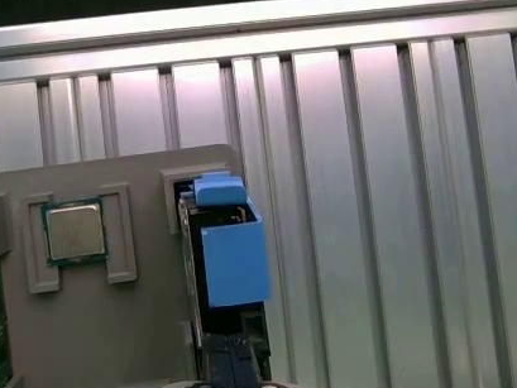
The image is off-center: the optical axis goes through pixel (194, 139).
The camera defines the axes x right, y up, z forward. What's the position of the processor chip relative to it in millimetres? -71, -54, 297
